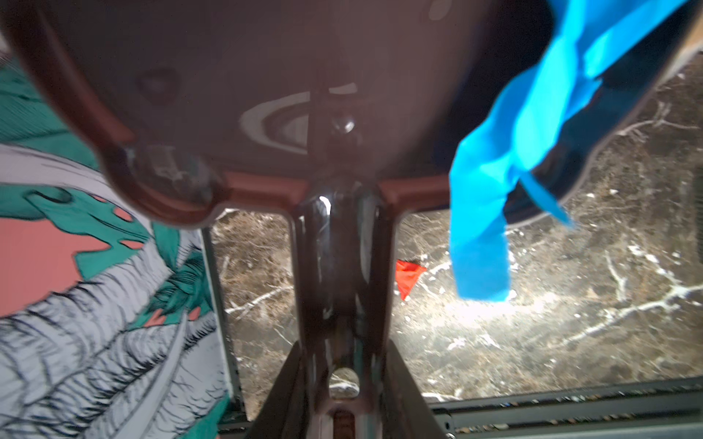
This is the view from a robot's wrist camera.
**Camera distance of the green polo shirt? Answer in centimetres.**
no green polo shirt visible

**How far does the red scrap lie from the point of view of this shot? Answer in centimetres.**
39.9 centimetres

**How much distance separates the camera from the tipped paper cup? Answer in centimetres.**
no tipped paper cup in view

